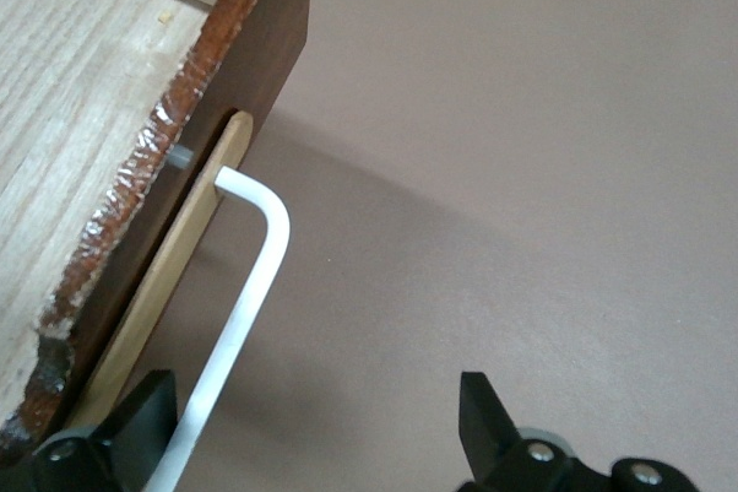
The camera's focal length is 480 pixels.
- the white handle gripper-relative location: 42 millimetres to the left, 8 millimetres down and 38 millimetres back
